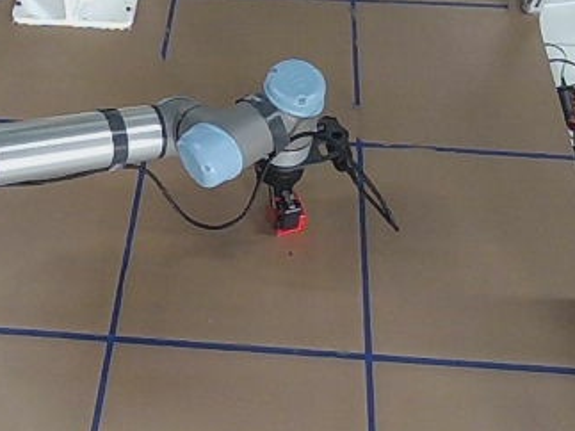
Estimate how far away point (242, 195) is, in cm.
117.1
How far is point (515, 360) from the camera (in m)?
1.006
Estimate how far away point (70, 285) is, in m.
1.073
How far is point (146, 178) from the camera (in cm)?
119.3
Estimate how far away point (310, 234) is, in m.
1.127
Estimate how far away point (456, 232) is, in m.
1.131
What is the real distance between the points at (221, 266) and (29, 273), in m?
0.318
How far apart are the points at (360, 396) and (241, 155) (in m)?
0.441
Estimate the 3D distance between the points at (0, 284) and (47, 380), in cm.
18.8
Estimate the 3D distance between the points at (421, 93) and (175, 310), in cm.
65.0
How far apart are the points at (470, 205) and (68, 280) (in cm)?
70.5
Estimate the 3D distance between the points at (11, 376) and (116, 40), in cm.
70.9
